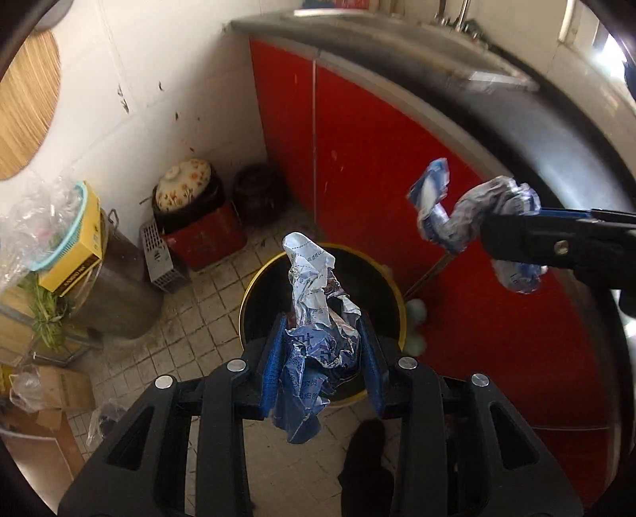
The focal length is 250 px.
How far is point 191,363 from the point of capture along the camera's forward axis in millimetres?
749

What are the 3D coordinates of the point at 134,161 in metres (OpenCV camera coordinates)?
(-0.632, -0.339, 0.612)

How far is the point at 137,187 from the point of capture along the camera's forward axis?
69.6 cm

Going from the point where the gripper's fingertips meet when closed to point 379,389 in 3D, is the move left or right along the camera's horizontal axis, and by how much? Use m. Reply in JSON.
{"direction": "right", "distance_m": 0.021}

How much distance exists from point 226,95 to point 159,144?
0.922ft

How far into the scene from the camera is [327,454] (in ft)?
2.014

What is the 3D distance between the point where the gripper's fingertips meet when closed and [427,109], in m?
0.251

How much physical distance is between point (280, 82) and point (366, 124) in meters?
0.333

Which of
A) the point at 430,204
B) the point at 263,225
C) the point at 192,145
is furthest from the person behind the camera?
the point at 263,225

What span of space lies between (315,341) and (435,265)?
0.335m

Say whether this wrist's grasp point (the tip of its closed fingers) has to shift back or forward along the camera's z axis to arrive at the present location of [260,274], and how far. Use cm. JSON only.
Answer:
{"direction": "forward", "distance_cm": 23.1}

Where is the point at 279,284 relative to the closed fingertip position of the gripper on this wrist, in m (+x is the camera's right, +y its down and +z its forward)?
(-0.069, 0.008, 0.297)

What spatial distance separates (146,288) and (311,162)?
722 millimetres

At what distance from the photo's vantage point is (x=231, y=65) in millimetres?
552

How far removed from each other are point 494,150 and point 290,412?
22.8 centimetres

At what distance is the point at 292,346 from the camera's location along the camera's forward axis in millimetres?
97

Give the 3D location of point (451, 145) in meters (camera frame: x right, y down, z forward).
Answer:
(0.147, -0.126, 0.219)

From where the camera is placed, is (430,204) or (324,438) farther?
(324,438)

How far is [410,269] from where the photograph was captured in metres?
0.450

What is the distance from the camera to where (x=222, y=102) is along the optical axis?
653 mm

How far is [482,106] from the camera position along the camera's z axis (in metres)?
0.153

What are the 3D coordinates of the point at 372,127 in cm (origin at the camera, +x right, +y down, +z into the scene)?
(8.3, -20.3, 33.0)

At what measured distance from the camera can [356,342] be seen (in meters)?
0.106

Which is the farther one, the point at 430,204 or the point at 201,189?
the point at 201,189

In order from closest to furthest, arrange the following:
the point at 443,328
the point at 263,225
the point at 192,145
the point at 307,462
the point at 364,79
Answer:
the point at 364,79
the point at 443,328
the point at 307,462
the point at 192,145
the point at 263,225

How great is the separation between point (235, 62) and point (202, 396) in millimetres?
853

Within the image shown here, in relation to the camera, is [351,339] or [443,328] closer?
[351,339]
